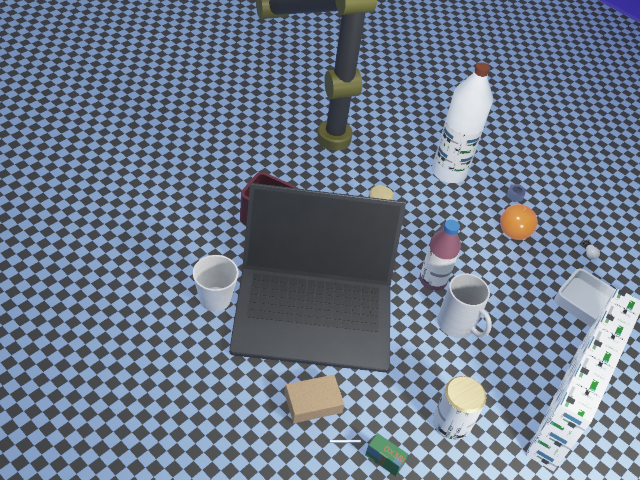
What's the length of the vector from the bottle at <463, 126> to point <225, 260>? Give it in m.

0.62 m.

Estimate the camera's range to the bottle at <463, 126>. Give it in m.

1.77 m.

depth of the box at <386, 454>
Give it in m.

1.38 m.

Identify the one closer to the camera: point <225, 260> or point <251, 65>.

Point <225, 260>.

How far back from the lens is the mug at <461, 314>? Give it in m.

1.55 m.

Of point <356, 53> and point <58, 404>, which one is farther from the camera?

Point <356, 53>.

